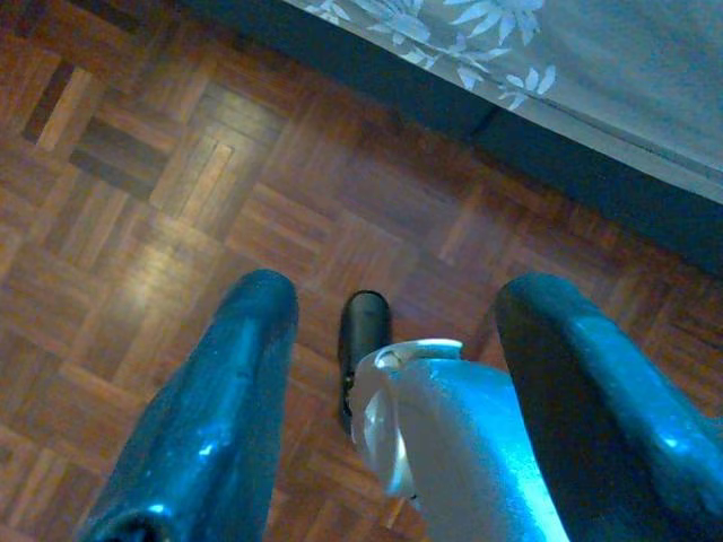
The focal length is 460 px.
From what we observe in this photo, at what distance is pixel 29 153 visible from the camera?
25.93 inches

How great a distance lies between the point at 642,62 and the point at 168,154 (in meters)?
0.58

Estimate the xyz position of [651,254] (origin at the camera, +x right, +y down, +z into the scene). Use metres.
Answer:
(0.439, -0.021, 0.675)

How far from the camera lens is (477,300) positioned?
668 mm

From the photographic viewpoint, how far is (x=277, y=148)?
656mm

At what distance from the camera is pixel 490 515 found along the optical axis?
14.2 centimetres

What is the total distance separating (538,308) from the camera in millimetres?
85

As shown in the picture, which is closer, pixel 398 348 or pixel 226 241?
pixel 398 348

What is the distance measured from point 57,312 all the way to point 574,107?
716 millimetres

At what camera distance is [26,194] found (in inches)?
25.70

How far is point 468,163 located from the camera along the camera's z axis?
66.7cm

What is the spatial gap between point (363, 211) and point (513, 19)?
0.34 m

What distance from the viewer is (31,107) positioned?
657mm

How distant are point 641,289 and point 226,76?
0.69m

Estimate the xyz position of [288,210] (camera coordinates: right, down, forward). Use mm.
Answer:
(-104, -84, 658)

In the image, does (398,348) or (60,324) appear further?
(60,324)

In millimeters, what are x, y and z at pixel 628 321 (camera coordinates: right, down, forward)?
(403, 79, 672)

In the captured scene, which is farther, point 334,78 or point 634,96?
point 334,78

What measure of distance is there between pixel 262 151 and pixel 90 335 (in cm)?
36.6

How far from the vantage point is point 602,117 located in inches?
16.24

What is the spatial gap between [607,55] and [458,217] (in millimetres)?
331
